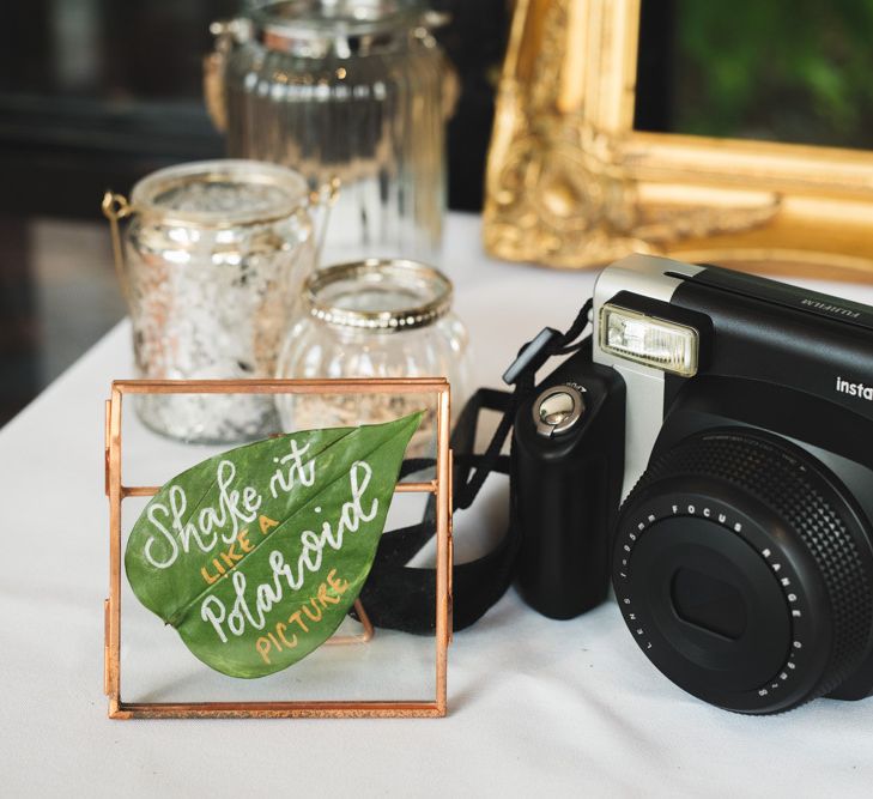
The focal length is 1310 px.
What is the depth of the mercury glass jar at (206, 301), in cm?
71.8
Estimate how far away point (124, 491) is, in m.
0.521
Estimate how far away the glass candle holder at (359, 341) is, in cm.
67.1
